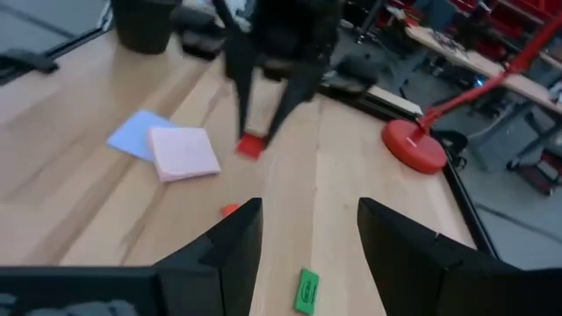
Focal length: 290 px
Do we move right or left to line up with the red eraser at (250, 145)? left
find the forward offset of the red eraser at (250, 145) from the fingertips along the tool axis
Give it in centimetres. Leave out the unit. 11.7
